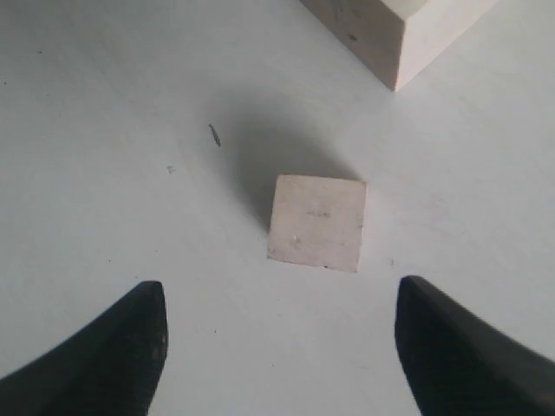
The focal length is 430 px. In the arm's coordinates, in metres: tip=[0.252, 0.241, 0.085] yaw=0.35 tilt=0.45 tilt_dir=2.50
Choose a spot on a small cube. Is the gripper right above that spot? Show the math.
Small cube: pixel (316, 225)
Going straight down, the gripper lands at: (314, 274)
Error right in the picture ≈ 0.000 m
Error up in the picture ≈ 0.020 m
Picture right, in the arm's axes = (cos(yaw), sin(yaw)) = (cos(0.35), sin(0.35)) = (0.939, 0.343)
Picture up, in the arm's axes = (-sin(yaw), cos(yaw)) = (-0.343, 0.939)
Move = error right × picture right + error up × picture up = 0.000 × (0.939, 0.343) + 0.020 × (-0.343, 0.939) = (-0.007, 0.019) m
New position = tip + move = (0.252, 0.241) + (-0.007, 0.019) = (0.245, 0.260) m
Length of the move = √((-0.007)² + 0.019²) = 0.02025 m
Lined up (within 0.02 m)? 0.02025 ≥ 0.02, so no
